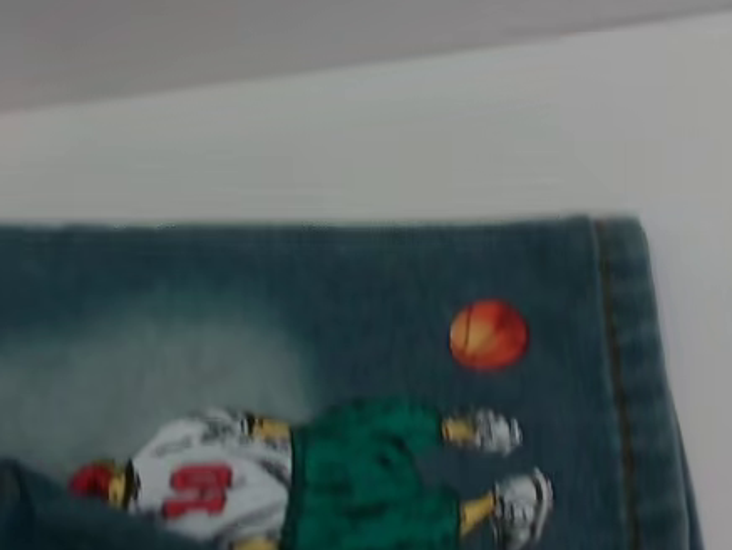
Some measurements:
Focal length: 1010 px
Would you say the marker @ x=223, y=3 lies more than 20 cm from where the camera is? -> Can't see any marker.
Locate the hem and estimate the distance from the camera (centimeters). -> x=622, y=384, 32.5 cm
Which one is less deep in the scene, the spot at x=523, y=76 or the spot at x=292, y=366? -> The spot at x=292, y=366.
